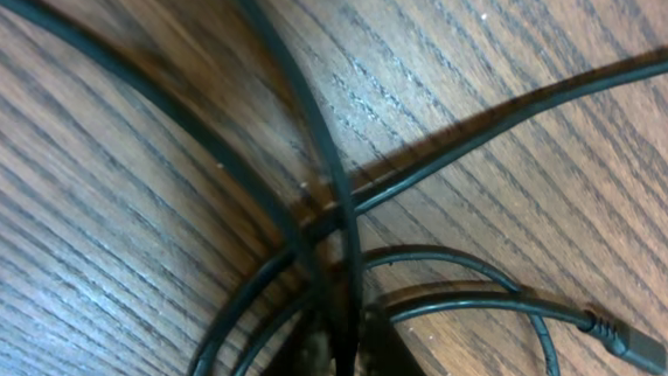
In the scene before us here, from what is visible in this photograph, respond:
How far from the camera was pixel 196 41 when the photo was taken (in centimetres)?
7.8

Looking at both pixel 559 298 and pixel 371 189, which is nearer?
pixel 371 189

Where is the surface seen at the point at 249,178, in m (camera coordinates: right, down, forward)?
(-0.019, -0.002, 0.088)

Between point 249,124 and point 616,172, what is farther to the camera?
point 616,172

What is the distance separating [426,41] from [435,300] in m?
0.070

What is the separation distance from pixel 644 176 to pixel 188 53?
13.3cm

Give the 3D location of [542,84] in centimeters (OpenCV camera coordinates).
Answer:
(5.5, -2.7, 9.7)

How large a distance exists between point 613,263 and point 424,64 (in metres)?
0.094

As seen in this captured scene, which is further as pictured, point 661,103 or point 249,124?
point 661,103

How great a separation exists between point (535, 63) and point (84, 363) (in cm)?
13.3

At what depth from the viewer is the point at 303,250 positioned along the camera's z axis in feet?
0.313

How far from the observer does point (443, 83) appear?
9.1 cm

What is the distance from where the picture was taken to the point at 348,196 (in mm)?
94

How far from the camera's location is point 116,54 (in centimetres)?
7.6

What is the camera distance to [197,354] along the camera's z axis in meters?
0.098

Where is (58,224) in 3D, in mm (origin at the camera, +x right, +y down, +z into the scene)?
(-58, 8, 82)

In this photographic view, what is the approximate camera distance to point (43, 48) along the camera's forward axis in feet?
0.239

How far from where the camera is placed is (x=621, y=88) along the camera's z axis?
0.102 meters

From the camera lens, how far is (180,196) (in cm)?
8.6

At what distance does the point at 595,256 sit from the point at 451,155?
0.214 feet

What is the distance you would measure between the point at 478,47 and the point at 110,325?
0.110 metres
